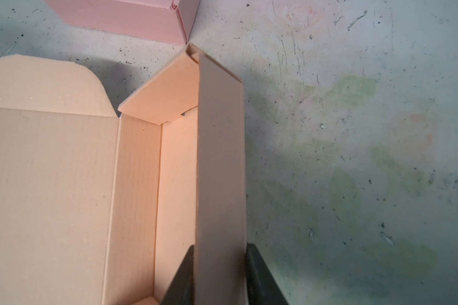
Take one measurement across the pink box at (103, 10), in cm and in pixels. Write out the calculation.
True size ≈ 15.2 cm
Endpoints: (53, 10), (196, 10)
Apparent size = 196 - 53 = 143 px
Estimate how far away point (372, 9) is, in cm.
19.1
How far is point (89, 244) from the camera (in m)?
0.14
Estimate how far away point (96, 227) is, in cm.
13.9
